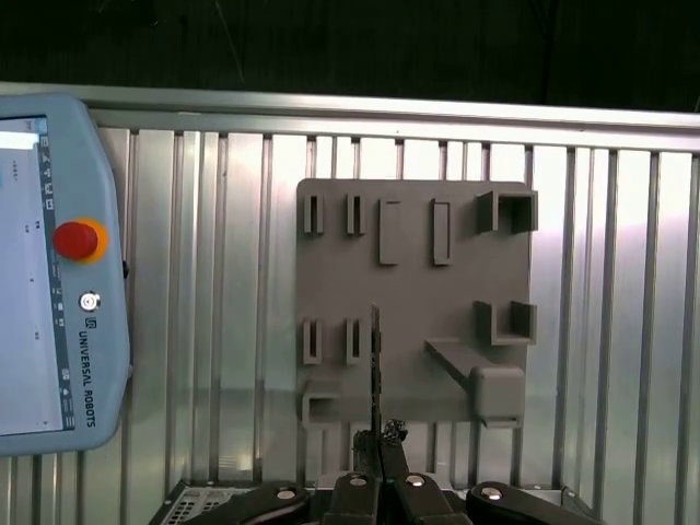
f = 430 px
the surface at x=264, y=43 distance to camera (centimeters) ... 117.7
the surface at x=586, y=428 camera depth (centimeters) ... 39.7
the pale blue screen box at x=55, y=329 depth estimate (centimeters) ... 35.1
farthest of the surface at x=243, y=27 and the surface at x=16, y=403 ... surface at x=243, y=27
